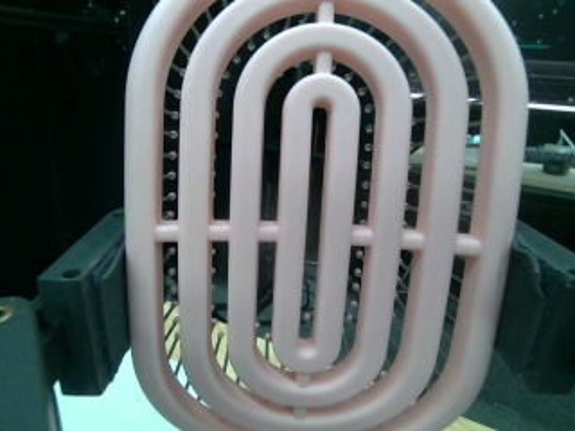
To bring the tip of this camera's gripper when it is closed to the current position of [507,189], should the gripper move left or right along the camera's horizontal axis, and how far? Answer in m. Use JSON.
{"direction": "right", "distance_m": 0.038}

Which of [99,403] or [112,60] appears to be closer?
[99,403]

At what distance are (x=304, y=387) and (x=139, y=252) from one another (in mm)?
44

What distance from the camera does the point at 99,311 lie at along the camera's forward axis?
7.0cm

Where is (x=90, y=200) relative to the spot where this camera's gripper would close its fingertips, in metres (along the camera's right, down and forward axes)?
(-0.666, -0.058, 1.172)

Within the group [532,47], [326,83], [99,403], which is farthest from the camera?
[532,47]

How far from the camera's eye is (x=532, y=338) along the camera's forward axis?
75 mm

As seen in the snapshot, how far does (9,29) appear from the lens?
95.7cm

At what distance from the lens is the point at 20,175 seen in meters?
1.061

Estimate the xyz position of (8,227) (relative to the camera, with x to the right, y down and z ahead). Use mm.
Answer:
(-786, 33, 1059)

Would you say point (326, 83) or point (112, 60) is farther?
point (112, 60)

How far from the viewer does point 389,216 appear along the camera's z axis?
7.5cm

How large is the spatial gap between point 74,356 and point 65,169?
4.262 feet

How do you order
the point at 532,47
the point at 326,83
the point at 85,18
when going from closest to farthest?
the point at 326,83 < the point at 85,18 < the point at 532,47

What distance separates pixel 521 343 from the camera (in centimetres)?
7.7

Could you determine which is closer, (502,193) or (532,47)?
(502,193)

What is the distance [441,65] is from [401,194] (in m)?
0.024

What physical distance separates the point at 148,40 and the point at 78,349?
59 millimetres

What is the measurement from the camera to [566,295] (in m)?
0.070

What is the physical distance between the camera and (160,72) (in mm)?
74

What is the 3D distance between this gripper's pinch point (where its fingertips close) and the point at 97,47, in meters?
1.301

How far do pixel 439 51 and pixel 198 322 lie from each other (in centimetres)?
6.9

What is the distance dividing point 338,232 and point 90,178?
136.6 centimetres

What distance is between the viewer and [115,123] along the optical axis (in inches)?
50.33

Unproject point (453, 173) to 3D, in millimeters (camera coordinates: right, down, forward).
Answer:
(31, -8, 75)

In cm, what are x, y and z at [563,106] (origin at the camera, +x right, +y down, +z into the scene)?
(87.3, -34.5, 126.7)

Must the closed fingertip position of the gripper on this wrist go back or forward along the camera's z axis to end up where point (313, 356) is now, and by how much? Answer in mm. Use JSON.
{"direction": "back", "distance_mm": 33}
